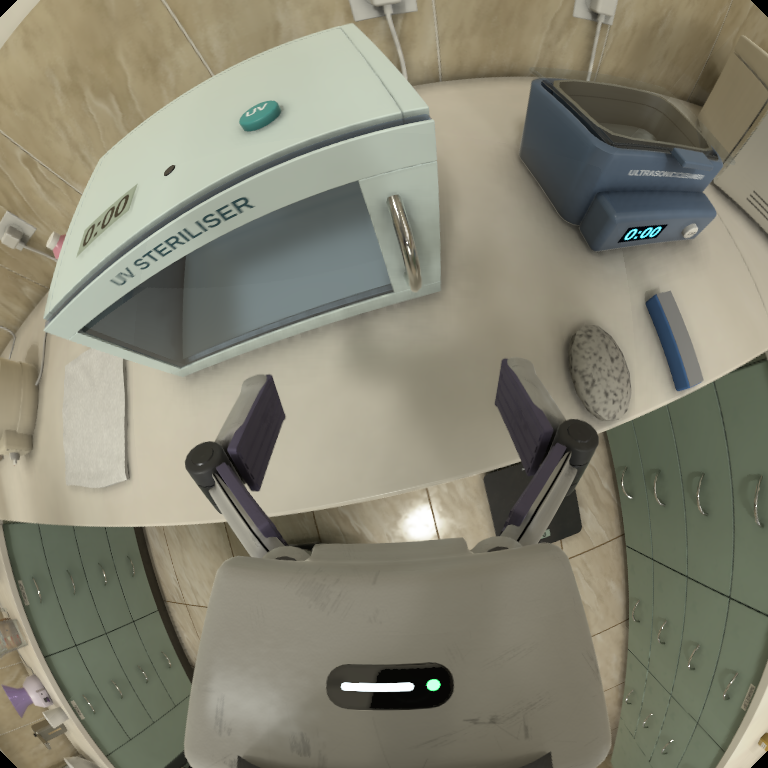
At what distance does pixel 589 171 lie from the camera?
7.13 inches

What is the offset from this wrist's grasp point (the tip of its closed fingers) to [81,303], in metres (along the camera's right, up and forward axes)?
(-0.186, 0.051, -0.008)

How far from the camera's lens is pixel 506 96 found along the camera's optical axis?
302 mm

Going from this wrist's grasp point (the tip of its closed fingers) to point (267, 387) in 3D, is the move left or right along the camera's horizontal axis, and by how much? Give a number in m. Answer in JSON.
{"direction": "left", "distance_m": 0.049}

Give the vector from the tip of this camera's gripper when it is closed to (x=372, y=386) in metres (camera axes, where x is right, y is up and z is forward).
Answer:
(-0.011, 0.000, 0.120)

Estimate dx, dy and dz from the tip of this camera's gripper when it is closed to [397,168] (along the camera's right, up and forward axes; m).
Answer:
(0.005, 0.100, -0.014)

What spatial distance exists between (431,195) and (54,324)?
252 mm

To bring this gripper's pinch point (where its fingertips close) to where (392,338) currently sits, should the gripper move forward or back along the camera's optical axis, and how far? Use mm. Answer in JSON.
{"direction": "forward", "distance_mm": 124}

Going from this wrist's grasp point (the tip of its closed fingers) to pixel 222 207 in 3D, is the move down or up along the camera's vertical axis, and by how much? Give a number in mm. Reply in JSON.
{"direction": "up", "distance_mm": 81}

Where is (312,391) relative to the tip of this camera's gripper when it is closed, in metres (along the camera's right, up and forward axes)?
(-0.062, -0.005, 0.128)

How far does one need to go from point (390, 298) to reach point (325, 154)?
0.149 metres

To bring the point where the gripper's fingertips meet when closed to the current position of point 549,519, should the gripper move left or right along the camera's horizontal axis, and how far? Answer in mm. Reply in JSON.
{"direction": "right", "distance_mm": 44}

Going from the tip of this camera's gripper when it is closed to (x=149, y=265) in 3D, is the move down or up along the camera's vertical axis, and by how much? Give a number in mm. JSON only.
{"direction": "up", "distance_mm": 65}

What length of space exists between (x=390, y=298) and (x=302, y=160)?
0.151m

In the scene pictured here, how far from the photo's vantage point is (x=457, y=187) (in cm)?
28.0

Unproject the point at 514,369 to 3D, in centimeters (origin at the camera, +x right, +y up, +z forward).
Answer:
(5.1, 0.6, 11.9)

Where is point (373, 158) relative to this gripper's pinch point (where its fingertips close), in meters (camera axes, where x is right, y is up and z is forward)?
(-0.006, 0.099, -0.022)

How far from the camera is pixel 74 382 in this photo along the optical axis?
333mm

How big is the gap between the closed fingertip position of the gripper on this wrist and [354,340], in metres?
0.138

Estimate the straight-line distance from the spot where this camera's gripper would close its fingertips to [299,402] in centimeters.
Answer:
14.8
